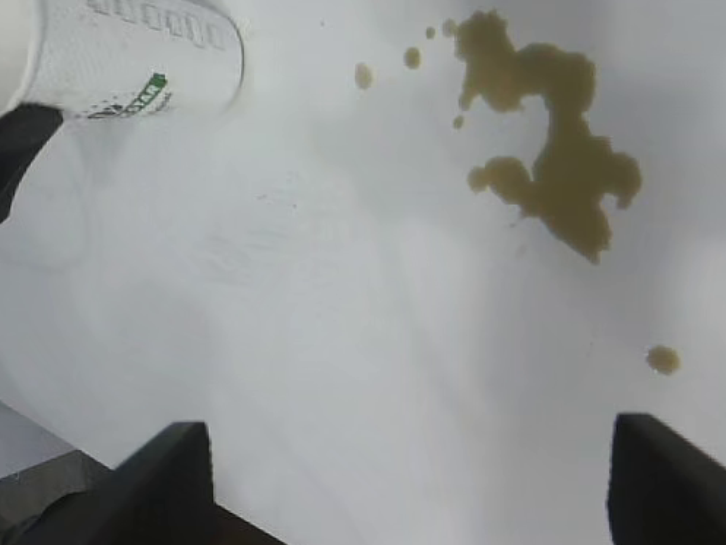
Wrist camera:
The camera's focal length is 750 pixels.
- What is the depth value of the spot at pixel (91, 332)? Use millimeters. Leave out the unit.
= 558
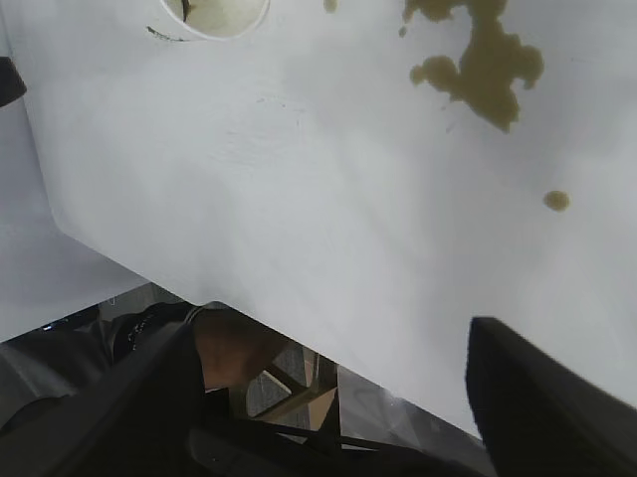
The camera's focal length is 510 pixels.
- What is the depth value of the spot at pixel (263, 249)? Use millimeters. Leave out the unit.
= 436
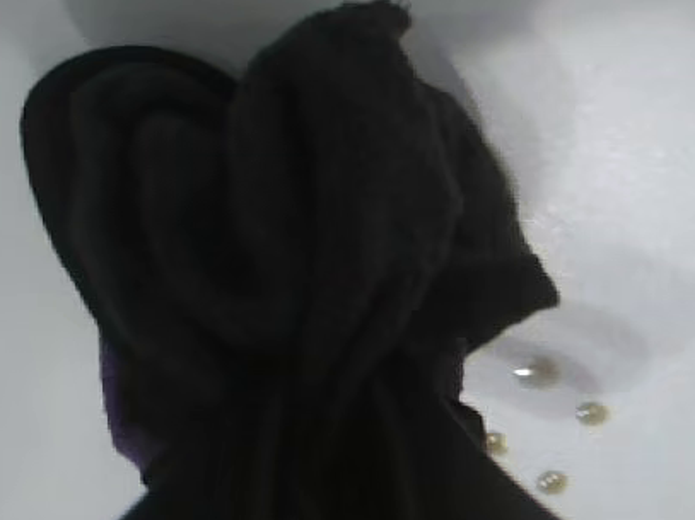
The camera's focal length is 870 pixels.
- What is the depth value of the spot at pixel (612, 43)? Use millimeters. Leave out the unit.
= 149
